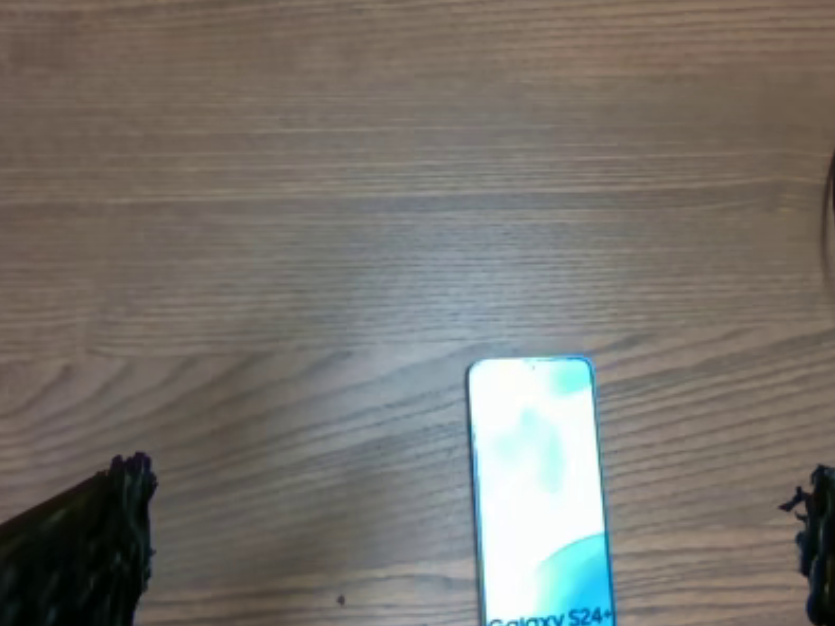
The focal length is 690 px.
What's the left-right separation from the fingertips to the phone seen at [546, 572]? Use a full sentence.
=> The left-right offset of the phone seen at [546, 572] with respect to the end effector is 35 millimetres right.
In the direction the gripper is pointing, how far off is the phone seen at [546, 572]? Use a full sentence.
=> Projected onto the approach axis, the distance from the fingertips to the phone seen at [546, 572] comes to 195 millimetres.
